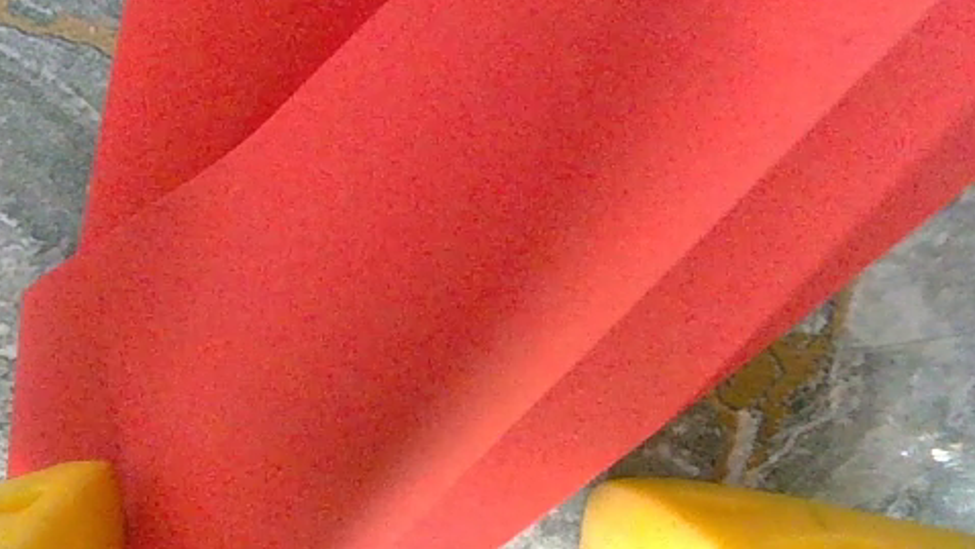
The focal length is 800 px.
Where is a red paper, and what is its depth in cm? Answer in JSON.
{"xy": [451, 141], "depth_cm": 7.8}
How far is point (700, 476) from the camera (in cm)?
8.5
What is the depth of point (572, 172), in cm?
7.7
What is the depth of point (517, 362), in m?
0.084
